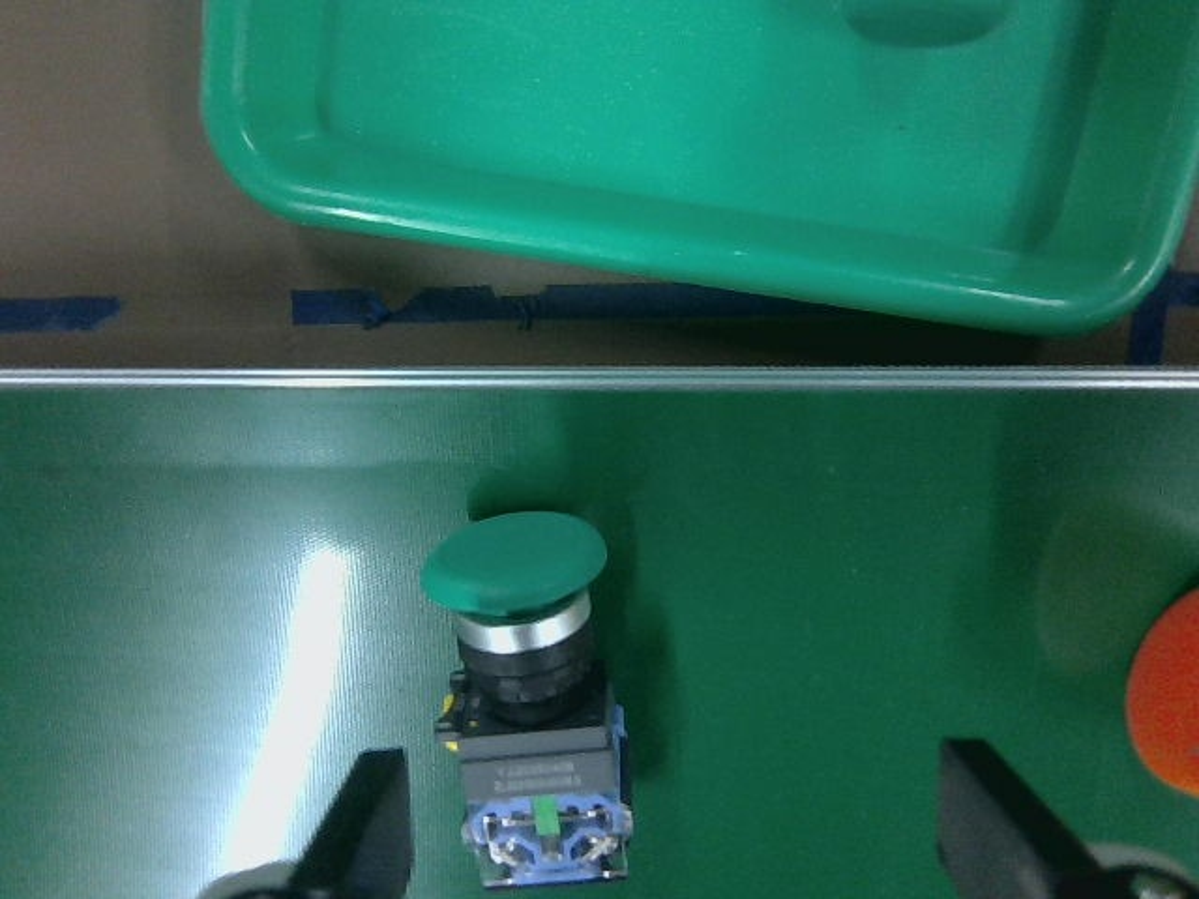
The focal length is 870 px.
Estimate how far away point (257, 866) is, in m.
0.219
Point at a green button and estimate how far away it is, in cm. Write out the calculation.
Location: (506, 566)
Edge pixels: (423, 580), (606, 549)
Size in the image = √((606 − 423)² + (580 − 549)²) = 186 px
True size ≈ 3.9 cm
Distance from the camera = focal length × true size / size in the image = 870 × 3.9 / 186 = 18.2 cm
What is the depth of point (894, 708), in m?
0.205
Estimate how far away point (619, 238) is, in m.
0.224
